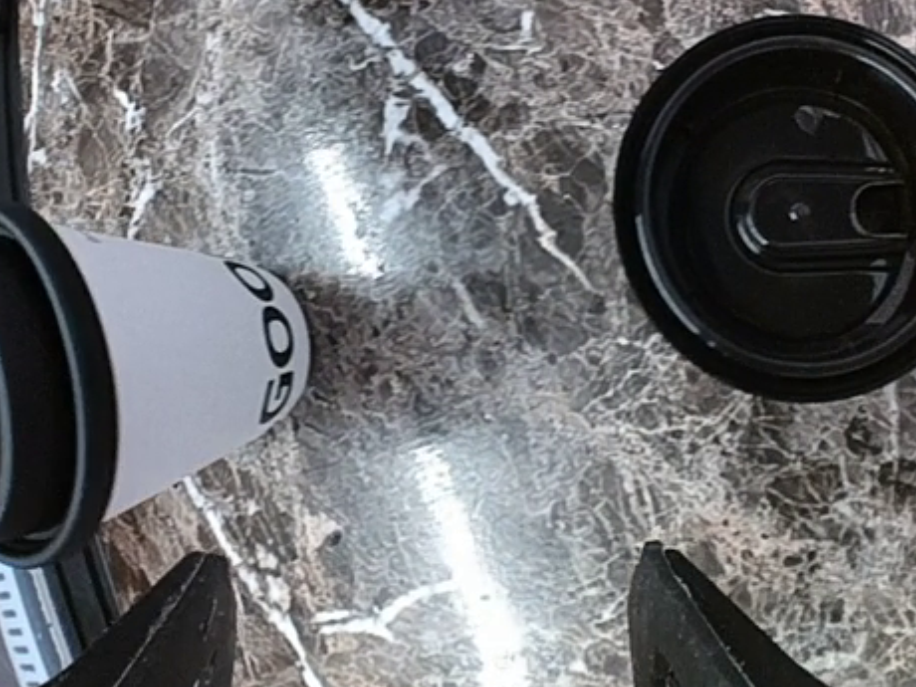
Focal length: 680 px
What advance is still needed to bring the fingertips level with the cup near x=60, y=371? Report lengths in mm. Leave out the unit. 41
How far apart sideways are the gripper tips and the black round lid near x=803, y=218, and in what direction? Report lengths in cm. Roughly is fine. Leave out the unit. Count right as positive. 9
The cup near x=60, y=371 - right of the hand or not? No
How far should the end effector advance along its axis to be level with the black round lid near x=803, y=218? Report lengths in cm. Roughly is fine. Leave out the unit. 7
